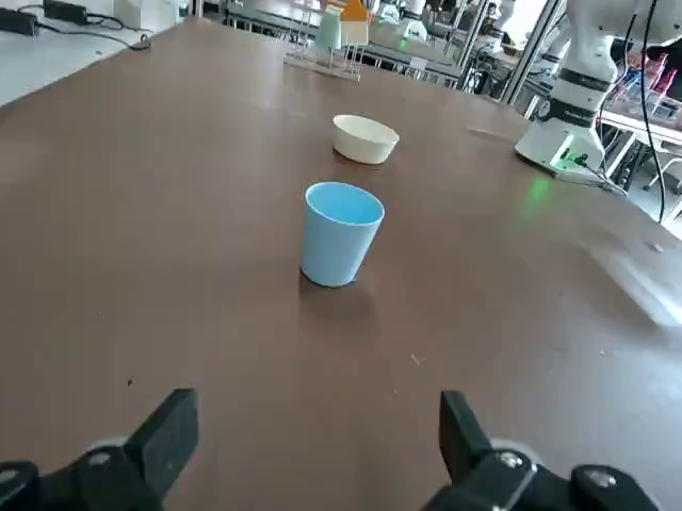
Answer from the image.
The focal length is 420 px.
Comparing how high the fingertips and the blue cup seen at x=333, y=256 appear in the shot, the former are lower.
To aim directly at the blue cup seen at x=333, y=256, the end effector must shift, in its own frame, up.
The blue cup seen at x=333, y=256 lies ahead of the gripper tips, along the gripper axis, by 0.235m.
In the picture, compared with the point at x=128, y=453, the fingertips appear higher.
